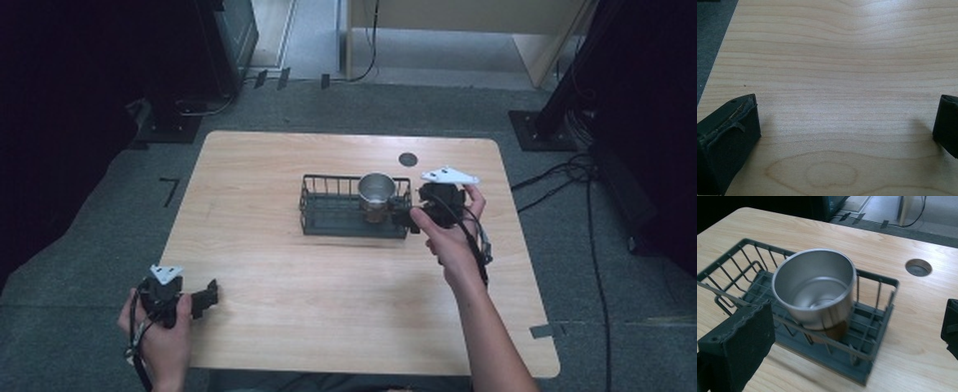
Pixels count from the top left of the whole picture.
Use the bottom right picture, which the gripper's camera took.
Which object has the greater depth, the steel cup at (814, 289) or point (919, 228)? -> Point (919, 228).
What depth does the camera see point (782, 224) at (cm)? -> Around 48.7 cm.
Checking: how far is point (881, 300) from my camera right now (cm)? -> Roughly 29.4 cm.
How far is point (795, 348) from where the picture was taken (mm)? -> Roughly 248 mm from the viewpoint.
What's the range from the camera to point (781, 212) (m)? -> Point (781, 212) sits about 1.348 m away.
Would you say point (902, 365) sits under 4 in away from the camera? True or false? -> False.
